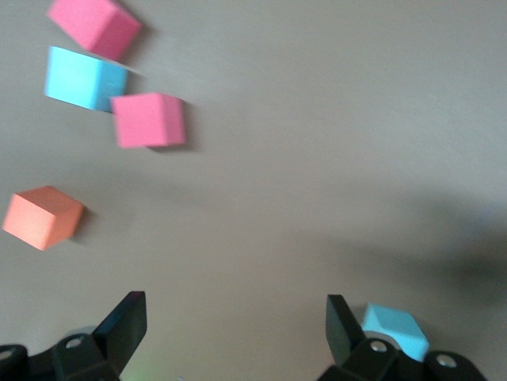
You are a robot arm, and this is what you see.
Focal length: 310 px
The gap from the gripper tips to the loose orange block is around 36.8 cm.
